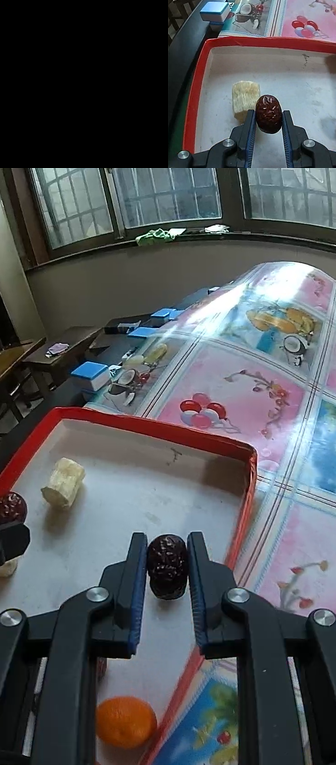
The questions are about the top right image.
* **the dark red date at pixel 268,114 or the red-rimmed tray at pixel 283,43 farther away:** The red-rimmed tray.
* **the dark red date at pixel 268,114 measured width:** 2.1 cm.
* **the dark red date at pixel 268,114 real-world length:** 3.2 cm.
